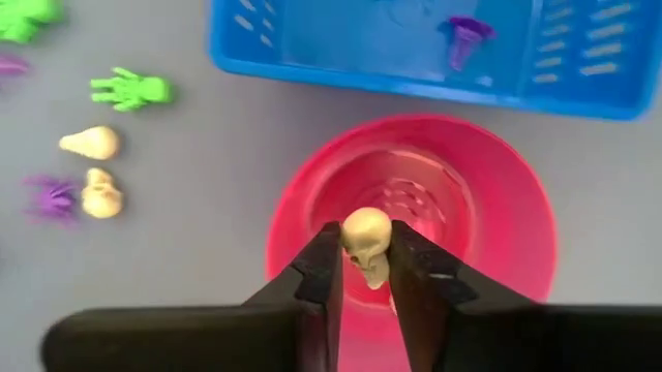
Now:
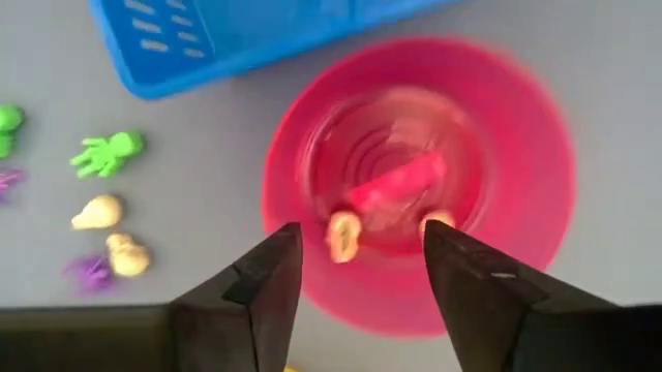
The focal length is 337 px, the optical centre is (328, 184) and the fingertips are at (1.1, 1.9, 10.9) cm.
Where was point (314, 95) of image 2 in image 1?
[367, 132]
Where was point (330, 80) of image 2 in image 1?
[385, 126]
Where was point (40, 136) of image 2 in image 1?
[67, 41]
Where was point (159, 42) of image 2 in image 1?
[248, 22]
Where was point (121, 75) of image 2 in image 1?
[210, 38]
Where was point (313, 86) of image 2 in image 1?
[374, 125]
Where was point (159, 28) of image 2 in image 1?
[254, 9]
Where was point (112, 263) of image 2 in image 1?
[83, 196]
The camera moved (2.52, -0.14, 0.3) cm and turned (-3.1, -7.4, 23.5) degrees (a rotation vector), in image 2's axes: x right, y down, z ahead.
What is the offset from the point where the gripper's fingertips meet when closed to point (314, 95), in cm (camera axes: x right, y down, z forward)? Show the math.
In image 1: (367, 132)
Lens distortion: small
Without the rotation = (367, 132) rotated by (3.1, 7.4, -23.5) degrees = (383, 92)
Disparity in x = 383 - 314 = 69 px
Pixels from centre = 383 - 328 = 55 px
Depth = (focal length × move right - pixels from centre × move ahead) / disparity = (337 × 2.52 - 55 × 0.3) / 69 = (849.24 - 16.5) / 69 = 832.74 / 69 = 12.1 cm
Right of the camera = (x - centre x) × depth / focal length = (314 - 328) × 12.1 / 337 = -0.5 cm
Down from the camera = (y - centre y) × depth / focal length = (95 - 184) × 12.1 / 337 = -3.2 cm
From the fingertips = (right, down, depth) - fingertips = (-0.5, -3.2, 12.1) - (1.1, 1.9, 10.9) = (-1.6, -5.1, 1.2) cm
If I closed now, would that point be between the fingertips? no
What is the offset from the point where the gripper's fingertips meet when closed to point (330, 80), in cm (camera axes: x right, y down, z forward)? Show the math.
In image 1: (385, 126)
Lens distortion: small
Without the rotation = (385, 126) rotated by (3.1, 7.4, -23.5) degrees = (398, 78)
Disparity in x = 398 - 330 = 68 px
Pixels from centre = 398 - 328 = 70 px
Depth = (focal length × move right - pixels from centre × move ahead) / disparity = (337 × 2.52 - 70 × 0.3) / 68 = (849.24 - 21) / 68 = 828.24 / 68 = 12.2 cm
Right of the camera = (x - centre x) × depth / focal length = (330 - 328) × 12.2 / 337 = 0.1 cm
Down from the camera = (y - centre y) × depth / focal length = (80 - 184) × 12.2 / 337 = -3.8 cm
From the fingertips = (right, down, depth) - fingertips = (0.1, -3.8, 12.2) - (1.1, 1.9, 10.9) = (-1.0, -5.7, 1.3) cm
If I closed now, would that point be between the fingertips? no
